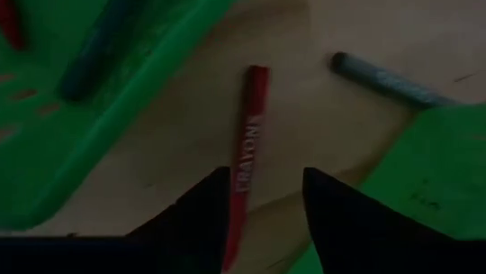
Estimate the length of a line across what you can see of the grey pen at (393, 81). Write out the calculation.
Actual size ≈ 1.0 cm
Edge pixels: (388, 95), (397, 74)
Size in pixels = √((397 − 388)² + (95 − 74)²) = 23 px
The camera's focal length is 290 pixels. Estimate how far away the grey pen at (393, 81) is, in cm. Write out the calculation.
Depth = focal length × actual size / size in pixels = 290 × 1.0 / 23 = 12.6 cm
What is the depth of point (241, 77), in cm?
11.7
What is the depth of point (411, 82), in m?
0.134
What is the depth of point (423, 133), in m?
0.126
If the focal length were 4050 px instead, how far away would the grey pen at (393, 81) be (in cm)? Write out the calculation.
Depth = focal length × actual size / size in pixels = 4050 × 1.0 / 23 = 176.1 cm
